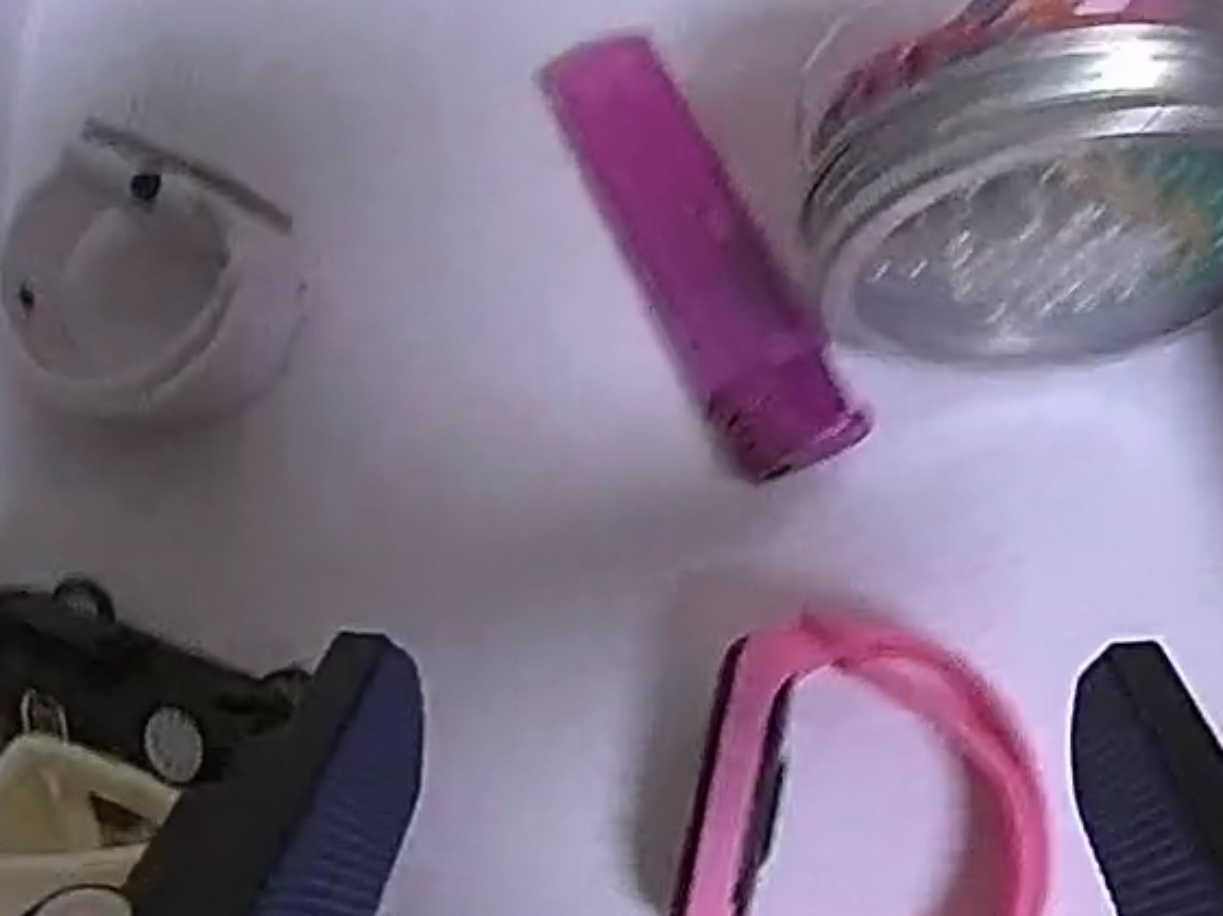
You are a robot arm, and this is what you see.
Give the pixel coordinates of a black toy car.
<103, 670>

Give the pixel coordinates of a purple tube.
<703, 256>

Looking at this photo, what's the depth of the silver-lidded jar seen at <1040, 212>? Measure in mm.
Approximately 161mm.

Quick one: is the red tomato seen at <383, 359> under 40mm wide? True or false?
I can't spot any red tomato.

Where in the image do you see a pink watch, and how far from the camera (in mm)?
<888, 823>, 180mm

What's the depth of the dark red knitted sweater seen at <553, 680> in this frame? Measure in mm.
This image doesn't seem to have a dark red knitted sweater in it.

